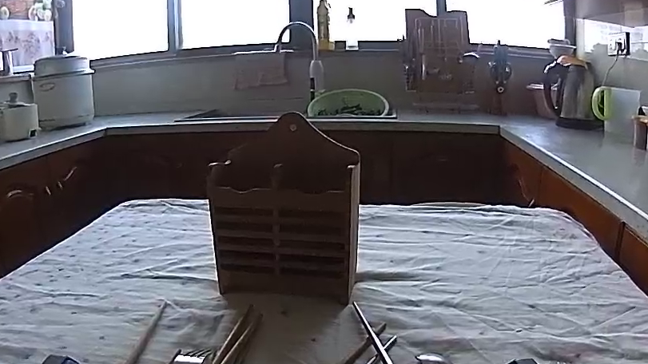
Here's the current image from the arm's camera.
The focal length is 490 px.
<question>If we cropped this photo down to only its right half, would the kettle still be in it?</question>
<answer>yes</answer>
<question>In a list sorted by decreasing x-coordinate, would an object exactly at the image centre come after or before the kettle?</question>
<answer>after</answer>
